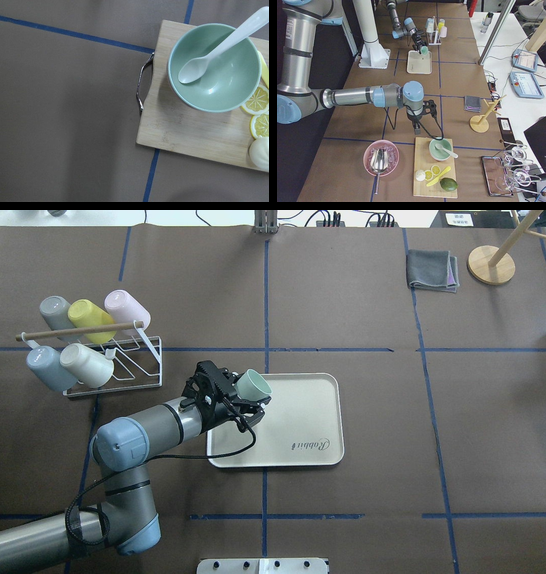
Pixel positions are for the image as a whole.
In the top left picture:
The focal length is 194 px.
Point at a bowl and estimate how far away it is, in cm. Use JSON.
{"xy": [218, 80], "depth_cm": 33.9}
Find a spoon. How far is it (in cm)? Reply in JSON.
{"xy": [197, 69], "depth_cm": 32.7}
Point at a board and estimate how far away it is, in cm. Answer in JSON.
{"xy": [185, 126], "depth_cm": 36.0}
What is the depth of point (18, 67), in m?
0.380
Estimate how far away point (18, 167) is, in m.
0.372
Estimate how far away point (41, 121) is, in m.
0.375
